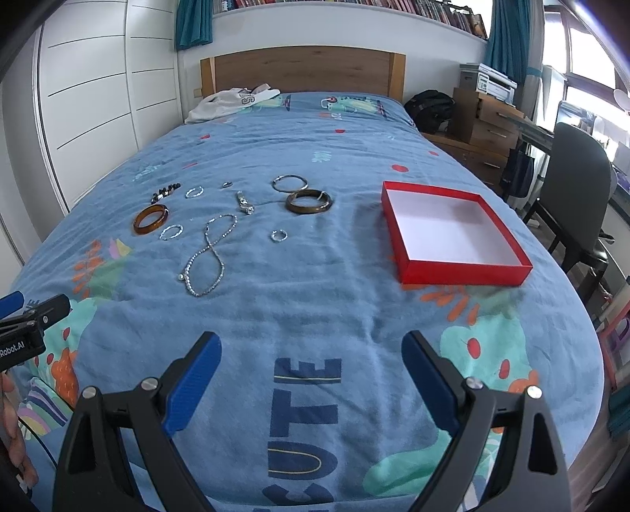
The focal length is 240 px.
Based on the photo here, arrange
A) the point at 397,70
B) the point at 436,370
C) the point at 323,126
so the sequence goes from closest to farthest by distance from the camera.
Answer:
the point at 436,370 → the point at 323,126 → the point at 397,70

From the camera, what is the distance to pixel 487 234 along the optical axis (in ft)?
1.108

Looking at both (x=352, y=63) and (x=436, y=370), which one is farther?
(x=352, y=63)

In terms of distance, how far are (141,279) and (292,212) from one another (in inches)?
9.73

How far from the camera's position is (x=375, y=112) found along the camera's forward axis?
3.740ft

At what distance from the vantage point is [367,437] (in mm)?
156

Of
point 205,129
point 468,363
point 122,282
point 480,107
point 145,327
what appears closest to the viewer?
point 468,363

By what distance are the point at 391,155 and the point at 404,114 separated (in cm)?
90.9

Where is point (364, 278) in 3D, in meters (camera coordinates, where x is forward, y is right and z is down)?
(0.271, 0.061, 0.015)

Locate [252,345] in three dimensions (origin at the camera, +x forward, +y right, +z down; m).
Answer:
(0.216, -0.055, 0.077)

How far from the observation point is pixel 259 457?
14.6 cm

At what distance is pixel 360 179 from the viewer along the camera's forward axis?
0.476 meters

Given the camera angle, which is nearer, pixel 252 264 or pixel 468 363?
pixel 468 363

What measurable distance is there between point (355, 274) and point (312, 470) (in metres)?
0.208

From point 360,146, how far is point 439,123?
118.2cm

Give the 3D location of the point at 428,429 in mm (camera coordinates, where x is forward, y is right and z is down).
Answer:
(153, 100, 141)

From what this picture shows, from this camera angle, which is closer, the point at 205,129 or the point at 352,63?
the point at 205,129

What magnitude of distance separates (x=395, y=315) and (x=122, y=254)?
0.413 meters

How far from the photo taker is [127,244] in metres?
0.329

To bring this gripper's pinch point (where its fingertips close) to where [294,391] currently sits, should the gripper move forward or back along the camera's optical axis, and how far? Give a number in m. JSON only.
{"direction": "forward", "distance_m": 0.057}

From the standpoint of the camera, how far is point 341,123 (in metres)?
0.915

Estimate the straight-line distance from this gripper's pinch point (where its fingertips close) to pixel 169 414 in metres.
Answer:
0.087

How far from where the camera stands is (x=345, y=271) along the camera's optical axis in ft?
0.911

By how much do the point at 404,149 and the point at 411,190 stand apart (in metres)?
0.408

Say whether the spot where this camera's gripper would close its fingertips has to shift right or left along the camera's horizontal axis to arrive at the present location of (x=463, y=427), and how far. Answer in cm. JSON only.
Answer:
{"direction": "right", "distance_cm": 4.2}

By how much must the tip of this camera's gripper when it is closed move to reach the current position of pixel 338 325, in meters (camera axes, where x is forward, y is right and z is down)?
(0.103, 0.025, 0.023)

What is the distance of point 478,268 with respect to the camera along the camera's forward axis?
0.240 metres
